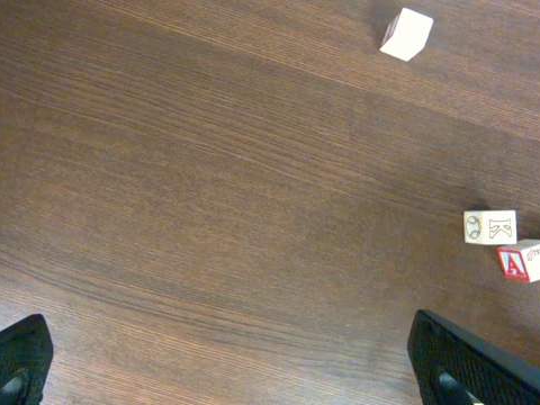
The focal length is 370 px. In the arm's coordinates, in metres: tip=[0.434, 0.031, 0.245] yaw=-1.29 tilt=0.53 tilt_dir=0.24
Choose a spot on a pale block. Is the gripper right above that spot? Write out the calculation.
Pale block: at (528, 258)
Spot straight below the gripper: (224, 257)
Gap right in the image ≈ 0.272 m
Gap up in the image ≈ 0.004 m
Image right, in the arm's axes = (cos(yaw), sin(yaw)) = (cos(-1.29), sin(-1.29)) = (0.277, -0.961)
Image up, in the arm's axes = (-sin(yaw), cos(yaw)) = (0.961, 0.277)
Move = gap right · image right + gap up · image up = 0.272 · (0.277, -0.961) + 0.004 · (0.961, 0.277) = (0.079, -0.260) m
Goal = tip + move = (0.434, 0.031) + (0.079, -0.260) = (0.513, -0.229) m
Distance to move = √(0.079² + (-0.260)²) = 0.272 m
Lined up (within 0.02 m)? 0.272 ≥ 0.02, so no
